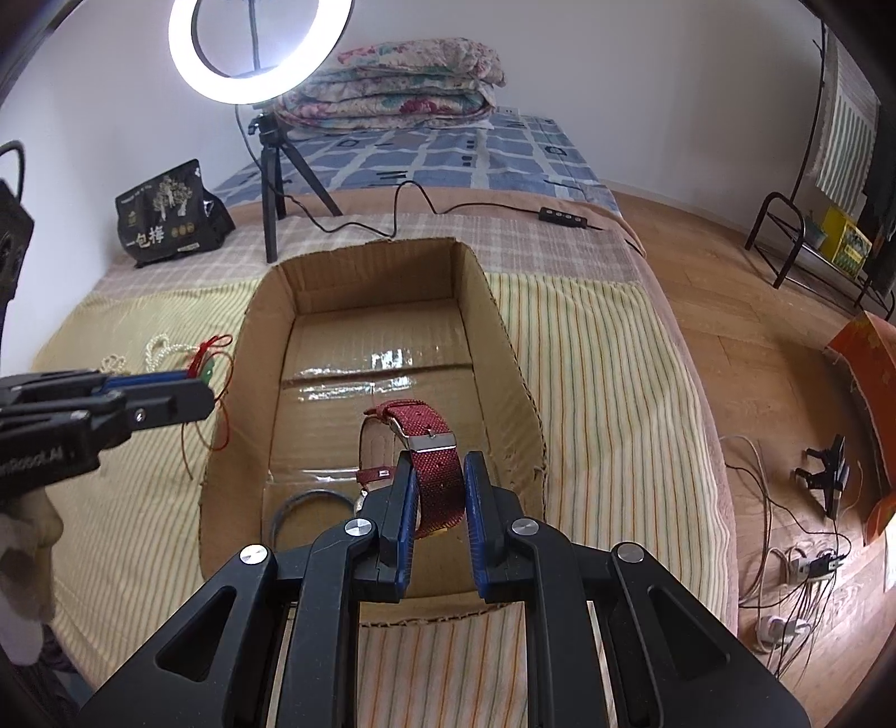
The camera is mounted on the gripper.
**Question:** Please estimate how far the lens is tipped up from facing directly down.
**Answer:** 39 deg

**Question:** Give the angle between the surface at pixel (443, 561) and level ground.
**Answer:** 4 deg

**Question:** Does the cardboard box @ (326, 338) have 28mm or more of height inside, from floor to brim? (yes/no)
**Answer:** Yes

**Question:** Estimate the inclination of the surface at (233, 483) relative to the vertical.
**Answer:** 6 deg

